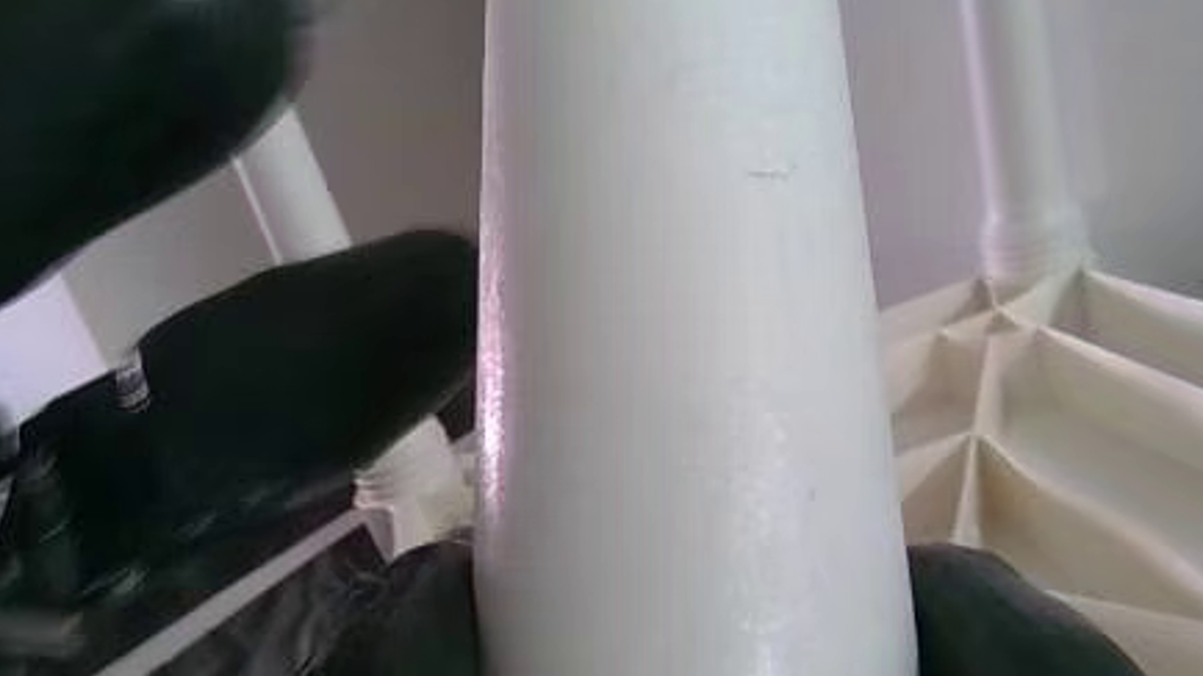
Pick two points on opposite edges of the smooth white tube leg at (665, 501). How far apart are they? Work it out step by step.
True span: about 3.0 cm
Edge pixels: (483, 501), (893, 501)
Span in the image = 893 - 483 = 410 px
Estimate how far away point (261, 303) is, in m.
0.15
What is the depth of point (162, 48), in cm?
8.4
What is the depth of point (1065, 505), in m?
0.36
